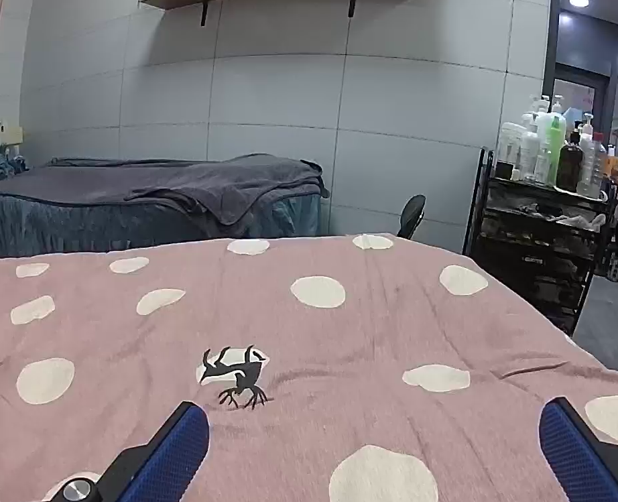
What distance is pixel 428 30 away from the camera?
1.282 m

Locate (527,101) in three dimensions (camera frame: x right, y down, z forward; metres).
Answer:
(0.732, -0.539, 1.214)

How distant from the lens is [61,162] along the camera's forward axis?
81.44 inches

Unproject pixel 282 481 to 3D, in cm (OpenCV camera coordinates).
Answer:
(-2.0, 13.7, 21.9)

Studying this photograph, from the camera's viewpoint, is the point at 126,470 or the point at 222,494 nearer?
the point at 126,470

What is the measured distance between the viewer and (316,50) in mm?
1454

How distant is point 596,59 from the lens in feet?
10.536

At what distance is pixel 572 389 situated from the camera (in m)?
0.277

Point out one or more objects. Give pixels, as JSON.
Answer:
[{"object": "grey blanket", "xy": [131, 182]}]

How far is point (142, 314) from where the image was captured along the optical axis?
456mm

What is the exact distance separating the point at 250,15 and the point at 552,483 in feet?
5.846

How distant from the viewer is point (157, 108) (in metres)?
1.789

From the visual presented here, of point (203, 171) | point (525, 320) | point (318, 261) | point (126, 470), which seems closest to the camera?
point (126, 470)

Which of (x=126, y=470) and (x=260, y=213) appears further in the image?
(x=260, y=213)

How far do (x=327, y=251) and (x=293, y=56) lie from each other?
1162mm

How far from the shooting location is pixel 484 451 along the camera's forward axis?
22.7 cm

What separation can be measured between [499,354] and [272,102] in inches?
56.32

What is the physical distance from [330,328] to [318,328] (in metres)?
0.015
